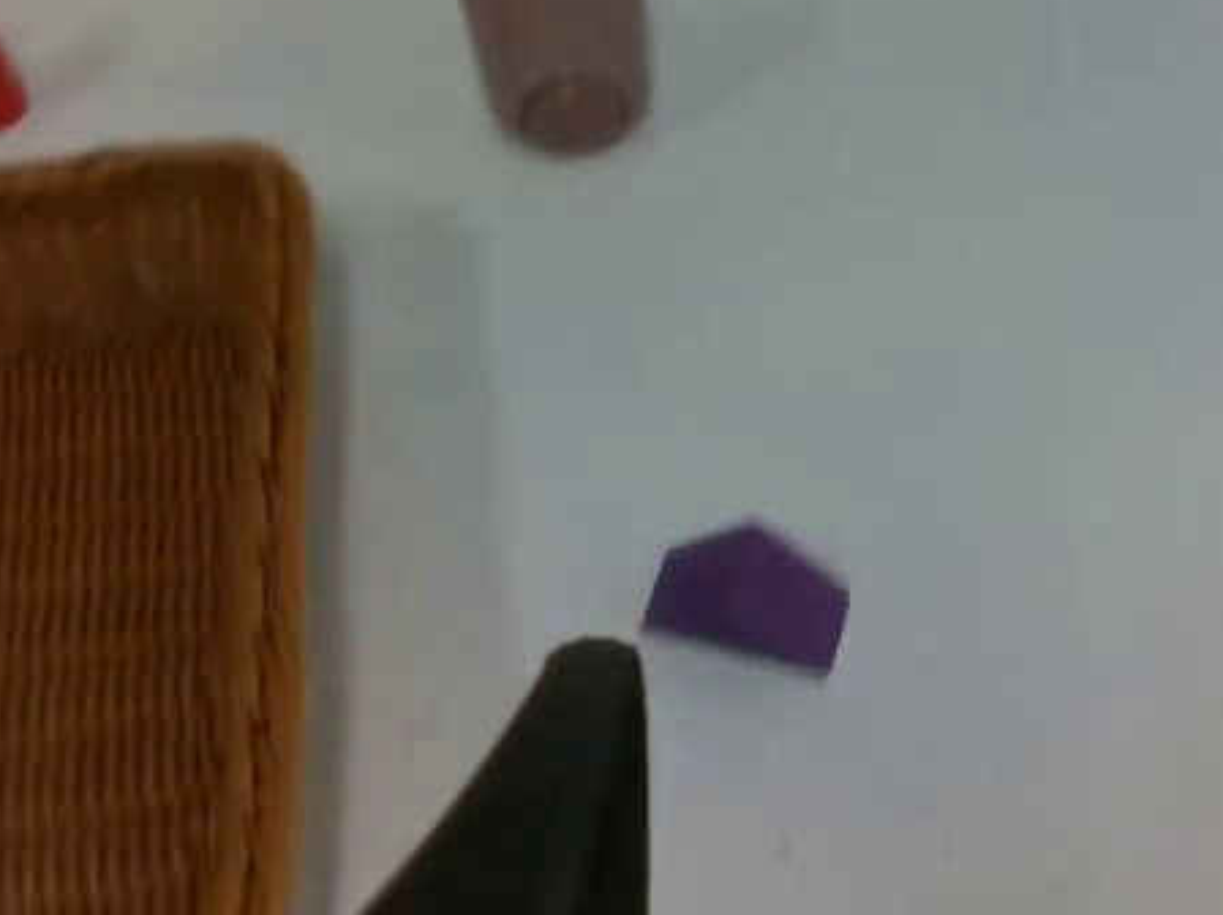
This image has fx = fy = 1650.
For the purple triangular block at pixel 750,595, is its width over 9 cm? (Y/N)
N
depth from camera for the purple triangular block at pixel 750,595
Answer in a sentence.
In camera coordinates, the purple triangular block at pixel 750,595 has a depth of 46.7 cm.
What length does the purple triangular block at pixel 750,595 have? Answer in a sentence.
The true length of the purple triangular block at pixel 750,595, not its pixel size, is 5.7 cm.
